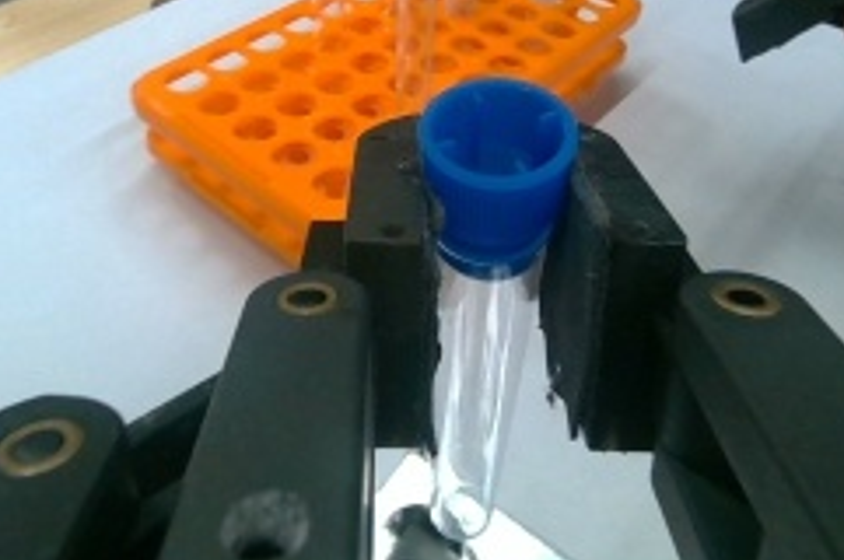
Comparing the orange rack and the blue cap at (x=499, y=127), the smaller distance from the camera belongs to the blue cap.
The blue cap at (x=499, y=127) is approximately 17 mm in width.
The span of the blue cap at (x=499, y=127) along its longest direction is 24 mm.
